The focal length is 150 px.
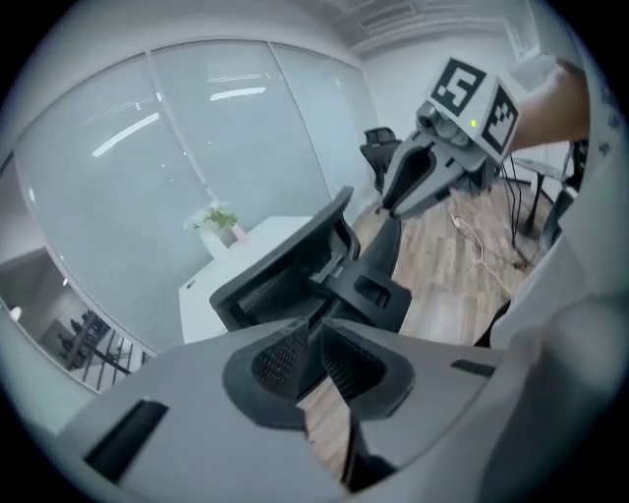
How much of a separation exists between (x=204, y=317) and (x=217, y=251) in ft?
1.180

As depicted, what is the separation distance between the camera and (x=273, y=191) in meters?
1.064

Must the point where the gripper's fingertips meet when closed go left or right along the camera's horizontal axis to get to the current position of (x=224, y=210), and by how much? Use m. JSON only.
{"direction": "left", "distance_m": 0.523}

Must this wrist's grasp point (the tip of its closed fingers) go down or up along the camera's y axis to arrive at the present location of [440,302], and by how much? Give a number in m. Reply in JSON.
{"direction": "down", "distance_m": 0.332}

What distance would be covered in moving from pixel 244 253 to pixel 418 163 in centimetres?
75.4

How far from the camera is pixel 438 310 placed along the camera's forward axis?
2.716 ft

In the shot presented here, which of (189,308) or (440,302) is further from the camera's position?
(440,302)

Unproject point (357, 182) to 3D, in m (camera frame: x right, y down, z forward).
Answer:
(0.573, -0.922, 1.881)

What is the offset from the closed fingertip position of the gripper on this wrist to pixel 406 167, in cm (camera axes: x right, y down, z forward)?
(12.1, -17.0, 6.6)

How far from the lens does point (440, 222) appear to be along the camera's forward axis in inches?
55.63

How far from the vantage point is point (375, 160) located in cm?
137.1

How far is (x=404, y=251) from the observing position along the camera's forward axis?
1.333 meters

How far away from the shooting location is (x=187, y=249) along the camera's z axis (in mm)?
717

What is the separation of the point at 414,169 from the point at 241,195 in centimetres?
99.9

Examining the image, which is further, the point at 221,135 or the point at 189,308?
the point at 221,135

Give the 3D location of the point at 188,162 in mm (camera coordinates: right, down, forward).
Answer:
(-733, -504, 625)

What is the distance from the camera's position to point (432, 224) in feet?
4.735

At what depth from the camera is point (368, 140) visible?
49.05 inches

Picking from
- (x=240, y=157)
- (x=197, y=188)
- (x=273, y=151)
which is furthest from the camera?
(x=273, y=151)

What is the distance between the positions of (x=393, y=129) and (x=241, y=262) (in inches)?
127.83

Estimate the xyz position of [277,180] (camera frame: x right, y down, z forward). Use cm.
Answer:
(-29.1, -53.8, 106.9)

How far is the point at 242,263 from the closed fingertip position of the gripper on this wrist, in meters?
0.629

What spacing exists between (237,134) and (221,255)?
2.663 ft

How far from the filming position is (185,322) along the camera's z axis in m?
0.434

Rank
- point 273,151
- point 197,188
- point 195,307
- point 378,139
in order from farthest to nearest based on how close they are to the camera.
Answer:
point 378,139 > point 273,151 > point 197,188 > point 195,307

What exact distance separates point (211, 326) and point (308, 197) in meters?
1.207
